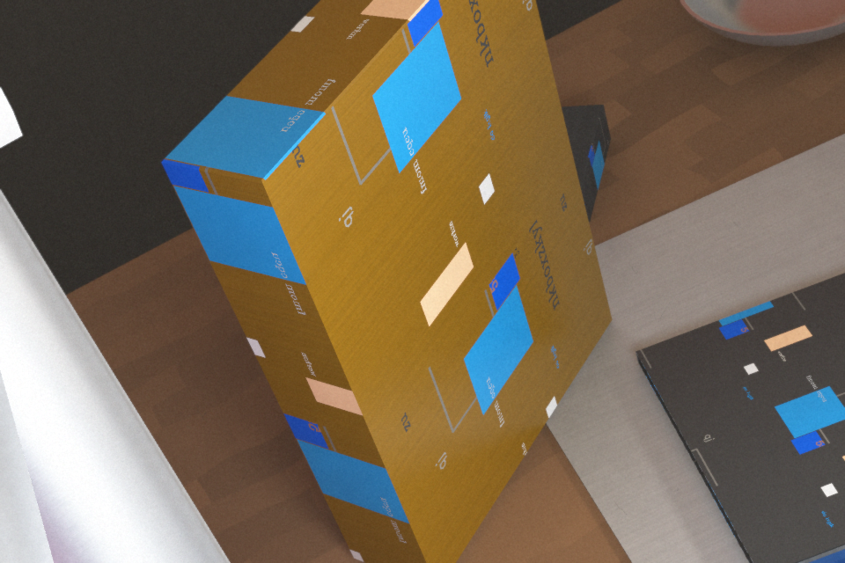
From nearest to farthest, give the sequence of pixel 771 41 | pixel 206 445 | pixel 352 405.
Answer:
pixel 352 405
pixel 206 445
pixel 771 41

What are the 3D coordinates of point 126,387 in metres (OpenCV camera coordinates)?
(-0.185, 0.066, 0.878)

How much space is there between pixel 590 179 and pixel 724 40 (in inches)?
7.17

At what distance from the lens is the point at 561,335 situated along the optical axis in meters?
0.757

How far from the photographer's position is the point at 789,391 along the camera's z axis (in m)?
0.723

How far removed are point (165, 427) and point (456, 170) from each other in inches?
11.78

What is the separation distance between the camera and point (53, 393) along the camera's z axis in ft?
1.306

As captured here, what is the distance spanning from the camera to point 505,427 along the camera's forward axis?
2.380ft

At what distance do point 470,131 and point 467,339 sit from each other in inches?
4.03

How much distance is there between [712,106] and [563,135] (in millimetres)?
251

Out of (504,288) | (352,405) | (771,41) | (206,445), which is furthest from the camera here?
(771,41)

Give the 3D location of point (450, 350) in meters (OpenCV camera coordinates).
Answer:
(0.013, 0.033, 0.665)

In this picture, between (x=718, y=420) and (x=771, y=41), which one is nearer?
(x=718, y=420)

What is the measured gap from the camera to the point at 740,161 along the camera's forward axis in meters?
0.884

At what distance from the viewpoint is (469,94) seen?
63.5cm

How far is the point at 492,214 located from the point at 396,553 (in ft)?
0.576

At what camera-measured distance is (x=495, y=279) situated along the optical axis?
2.255 ft

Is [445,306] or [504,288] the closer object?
[445,306]

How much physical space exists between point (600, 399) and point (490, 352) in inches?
3.85

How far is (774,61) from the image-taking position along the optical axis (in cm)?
95.1

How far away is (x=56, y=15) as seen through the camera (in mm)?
2686

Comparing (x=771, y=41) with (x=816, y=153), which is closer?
(x=816, y=153)

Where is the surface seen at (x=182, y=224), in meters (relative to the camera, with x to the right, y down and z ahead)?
(-0.355, -0.084, 2.078)
